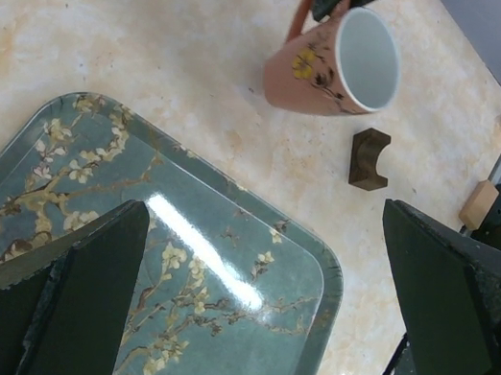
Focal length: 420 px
Is nudging the pink mug to the right in the camera frame the way to close the gap between it and the gripper?
No

To set a cup down as far from the pink mug as possible, which side of the image should it go on, right or left?
Left

